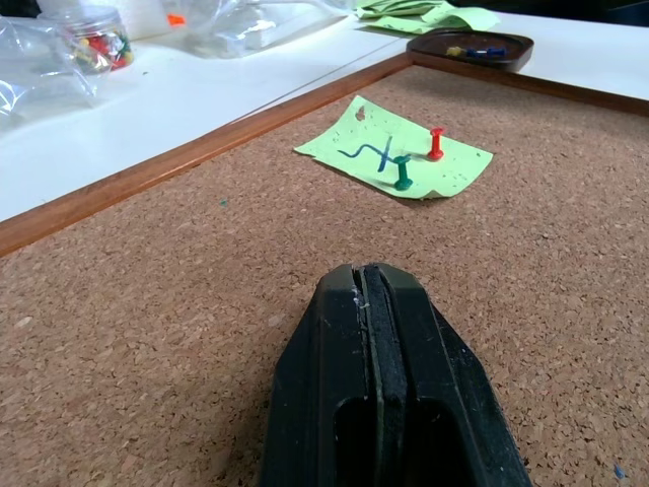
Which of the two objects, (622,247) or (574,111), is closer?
(622,247)

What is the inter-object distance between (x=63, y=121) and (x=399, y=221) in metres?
0.232

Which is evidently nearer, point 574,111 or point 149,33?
point 574,111

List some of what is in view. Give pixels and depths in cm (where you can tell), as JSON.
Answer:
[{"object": "green note", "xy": [394, 154]}, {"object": "tray", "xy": [472, 46], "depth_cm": 32.4}]

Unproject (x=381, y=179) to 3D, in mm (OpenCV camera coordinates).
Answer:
(23, -29, 171)

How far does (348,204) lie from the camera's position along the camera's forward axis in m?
0.157

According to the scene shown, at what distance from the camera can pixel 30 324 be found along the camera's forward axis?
114mm

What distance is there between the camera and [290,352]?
77 millimetres

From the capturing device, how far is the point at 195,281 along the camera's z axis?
126 mm

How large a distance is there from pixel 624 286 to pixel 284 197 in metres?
0.121

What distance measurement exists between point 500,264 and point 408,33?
0.364m

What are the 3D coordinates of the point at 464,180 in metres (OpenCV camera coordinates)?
(0.058, -0.028, 0.168)

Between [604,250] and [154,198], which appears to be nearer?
[604,250]

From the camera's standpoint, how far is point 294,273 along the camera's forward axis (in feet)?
0.419

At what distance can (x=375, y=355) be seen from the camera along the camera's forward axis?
64 mm

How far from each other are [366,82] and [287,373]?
0.229 m

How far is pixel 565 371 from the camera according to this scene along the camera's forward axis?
3.91 inches

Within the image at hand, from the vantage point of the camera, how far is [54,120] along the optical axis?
25.0cm
